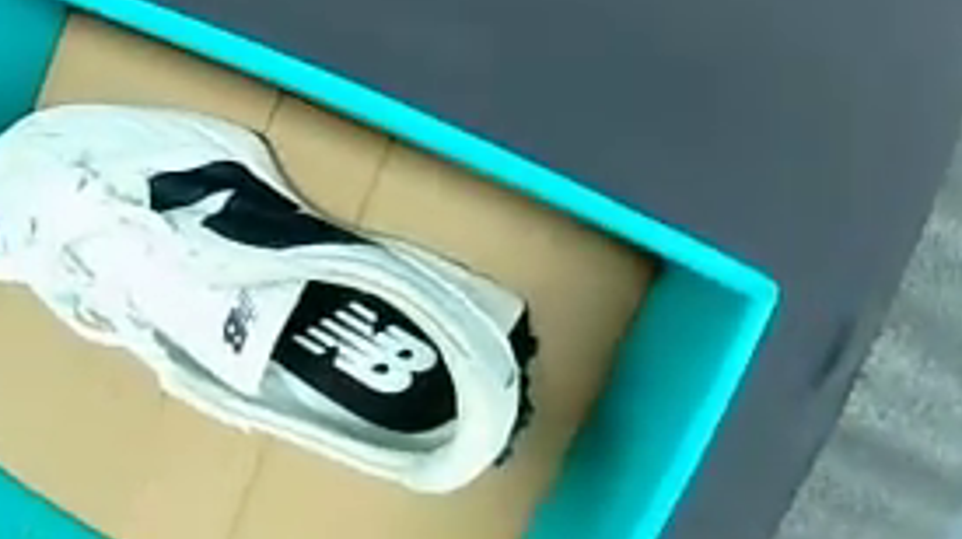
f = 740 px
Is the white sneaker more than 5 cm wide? yep
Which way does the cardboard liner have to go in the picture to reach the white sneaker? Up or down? up
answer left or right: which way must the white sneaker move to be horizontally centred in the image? right
